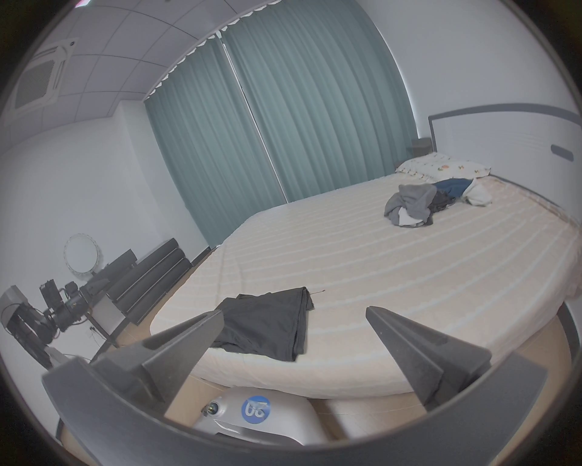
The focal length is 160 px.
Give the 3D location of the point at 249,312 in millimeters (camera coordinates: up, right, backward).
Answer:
(-240, -124, -443)

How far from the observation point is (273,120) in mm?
1490

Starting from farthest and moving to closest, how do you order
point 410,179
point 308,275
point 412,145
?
1. point 412,145
2. point 410,179
3. point 308,275

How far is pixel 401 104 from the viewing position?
1.14 meters

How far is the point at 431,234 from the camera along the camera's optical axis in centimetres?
44.1

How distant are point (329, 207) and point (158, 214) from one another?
2.30 m

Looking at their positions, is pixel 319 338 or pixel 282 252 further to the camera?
pixel 282 252

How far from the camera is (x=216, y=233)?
2.43 meters

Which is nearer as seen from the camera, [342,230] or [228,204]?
[342,230]

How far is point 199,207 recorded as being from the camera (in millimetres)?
2239

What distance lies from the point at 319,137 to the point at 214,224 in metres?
1.94

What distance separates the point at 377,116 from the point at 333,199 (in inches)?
43.65

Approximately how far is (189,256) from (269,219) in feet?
5.67

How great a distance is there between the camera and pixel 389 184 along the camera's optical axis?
1.04 meters

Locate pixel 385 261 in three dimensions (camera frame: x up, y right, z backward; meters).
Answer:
(-0.088, 0.296, -0.442)

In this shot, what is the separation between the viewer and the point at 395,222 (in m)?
0.58

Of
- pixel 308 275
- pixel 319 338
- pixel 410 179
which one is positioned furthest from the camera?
pixel 410 179

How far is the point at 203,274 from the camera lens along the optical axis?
795 mm

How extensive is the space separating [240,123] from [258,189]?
825mm

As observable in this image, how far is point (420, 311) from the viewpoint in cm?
26.6

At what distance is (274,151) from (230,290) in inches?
62.12

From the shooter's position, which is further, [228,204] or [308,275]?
[228,204]

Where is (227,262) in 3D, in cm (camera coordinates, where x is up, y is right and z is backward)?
(-16.5, -35.1, -83.7)
